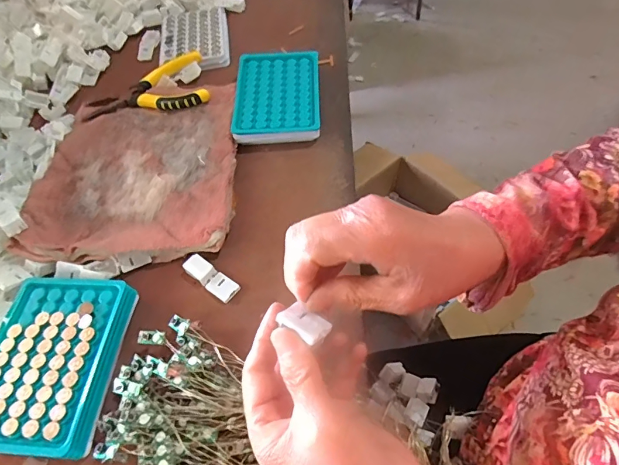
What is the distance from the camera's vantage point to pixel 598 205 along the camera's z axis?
280 mm

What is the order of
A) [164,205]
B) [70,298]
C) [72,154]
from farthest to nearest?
[72,154]
[164,205]
[70,298]

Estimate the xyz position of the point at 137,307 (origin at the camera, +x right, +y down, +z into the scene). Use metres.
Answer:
(-0.155, 0.067, 0.379)

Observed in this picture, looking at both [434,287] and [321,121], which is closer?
[434,287]

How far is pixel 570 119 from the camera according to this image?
1.467 metres

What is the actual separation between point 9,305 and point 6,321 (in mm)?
19

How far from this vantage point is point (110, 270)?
392 mm

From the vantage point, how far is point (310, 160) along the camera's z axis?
0.455 m

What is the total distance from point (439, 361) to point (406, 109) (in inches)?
43.97

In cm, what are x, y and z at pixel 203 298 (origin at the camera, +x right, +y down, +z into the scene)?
(-9.4, 5.9, 37.4)

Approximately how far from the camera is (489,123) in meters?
1.432

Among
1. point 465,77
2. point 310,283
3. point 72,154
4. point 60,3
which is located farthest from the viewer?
point 465,77

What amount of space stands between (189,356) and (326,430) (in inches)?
5.58

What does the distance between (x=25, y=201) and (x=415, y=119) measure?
1.278m

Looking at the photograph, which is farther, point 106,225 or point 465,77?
point 465,77

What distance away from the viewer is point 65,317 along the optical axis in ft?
1.129

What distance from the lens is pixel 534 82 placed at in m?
1.571

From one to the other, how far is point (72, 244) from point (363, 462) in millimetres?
335

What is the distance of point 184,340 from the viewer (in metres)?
0.318

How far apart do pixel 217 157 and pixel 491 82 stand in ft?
4.546

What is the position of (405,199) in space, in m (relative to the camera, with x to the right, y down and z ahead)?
(0.297, -0.102, 1.298)

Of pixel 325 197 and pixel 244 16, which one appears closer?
pixel 325 197

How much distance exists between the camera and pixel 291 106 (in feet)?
1.541
